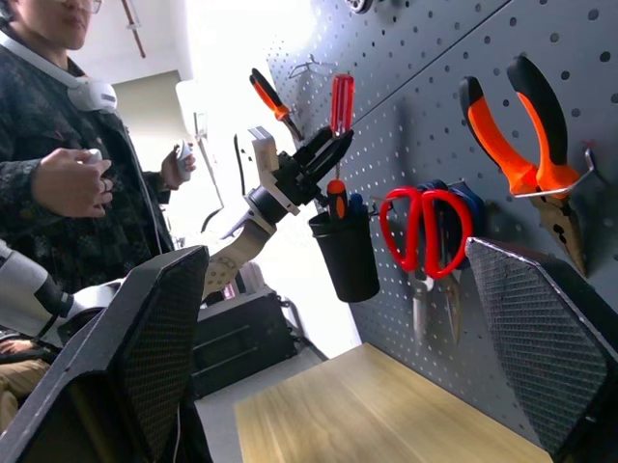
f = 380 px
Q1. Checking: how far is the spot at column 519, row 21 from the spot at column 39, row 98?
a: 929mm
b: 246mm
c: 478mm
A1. a

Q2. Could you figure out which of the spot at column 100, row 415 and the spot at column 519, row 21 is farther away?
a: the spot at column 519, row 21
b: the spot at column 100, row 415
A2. a

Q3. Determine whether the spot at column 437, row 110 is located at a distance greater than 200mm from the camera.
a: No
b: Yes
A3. b

